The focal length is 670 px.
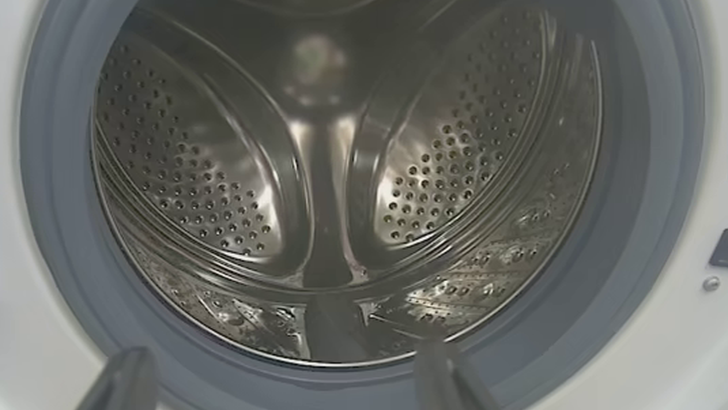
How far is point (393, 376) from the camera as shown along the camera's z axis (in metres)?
0.395

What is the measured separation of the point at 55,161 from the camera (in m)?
0.283

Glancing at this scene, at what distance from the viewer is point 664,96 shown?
0.314 m

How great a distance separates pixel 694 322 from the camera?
373 mm

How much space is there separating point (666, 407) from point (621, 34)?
0.705 feet

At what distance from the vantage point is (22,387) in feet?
1.092

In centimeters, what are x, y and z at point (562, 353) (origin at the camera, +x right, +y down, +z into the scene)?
(10.6, 8.1, 36.9)

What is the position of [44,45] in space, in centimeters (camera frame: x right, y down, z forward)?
(-12.9, -6.4, 26.3)

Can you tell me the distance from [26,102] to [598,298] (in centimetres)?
29.1

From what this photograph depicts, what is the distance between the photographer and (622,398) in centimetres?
39.0

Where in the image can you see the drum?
(344,135)

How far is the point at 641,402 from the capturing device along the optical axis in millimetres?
392

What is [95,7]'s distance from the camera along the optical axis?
0.261m

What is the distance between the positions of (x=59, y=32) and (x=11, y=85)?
33 millimetres

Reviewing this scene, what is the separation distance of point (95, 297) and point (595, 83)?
0.273 metres
